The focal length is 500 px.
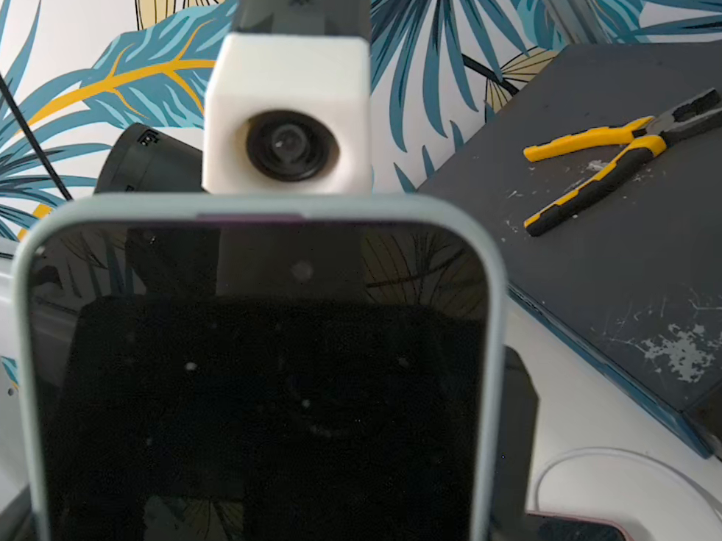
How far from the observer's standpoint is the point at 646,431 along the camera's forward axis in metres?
0.397

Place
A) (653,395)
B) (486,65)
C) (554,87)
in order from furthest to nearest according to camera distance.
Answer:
(486,65) > (554,87) > (653,395)

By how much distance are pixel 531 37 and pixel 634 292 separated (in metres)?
0.448

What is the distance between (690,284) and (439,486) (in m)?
0.375

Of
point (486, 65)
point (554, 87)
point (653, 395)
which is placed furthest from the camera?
point (486, 65)

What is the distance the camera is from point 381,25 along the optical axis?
659 mm

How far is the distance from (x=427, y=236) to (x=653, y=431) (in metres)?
0.385

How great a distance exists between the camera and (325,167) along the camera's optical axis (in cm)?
10.8

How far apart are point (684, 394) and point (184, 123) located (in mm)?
556

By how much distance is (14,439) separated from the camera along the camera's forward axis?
329 millimetres

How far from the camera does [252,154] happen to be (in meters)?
0.105

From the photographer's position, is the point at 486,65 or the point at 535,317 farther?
the point at 486,65

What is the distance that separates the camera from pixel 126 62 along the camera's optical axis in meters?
0.567

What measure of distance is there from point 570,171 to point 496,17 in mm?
279

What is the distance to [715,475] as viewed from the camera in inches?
14.17

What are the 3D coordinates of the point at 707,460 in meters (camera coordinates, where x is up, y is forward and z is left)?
(-0.105, 0.367, -0.203)

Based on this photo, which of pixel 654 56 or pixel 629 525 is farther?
pixel 654 56

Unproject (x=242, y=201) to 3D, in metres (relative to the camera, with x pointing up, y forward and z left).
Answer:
(0.009, 0.065, 0.016)

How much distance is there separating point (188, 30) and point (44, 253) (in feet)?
2.016

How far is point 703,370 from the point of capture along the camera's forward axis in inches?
13.90

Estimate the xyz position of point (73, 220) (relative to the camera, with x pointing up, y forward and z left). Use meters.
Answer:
(0.006, 0.060, 0.039)

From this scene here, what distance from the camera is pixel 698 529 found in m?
0.346

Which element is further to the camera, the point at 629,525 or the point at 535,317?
the point at 535,317
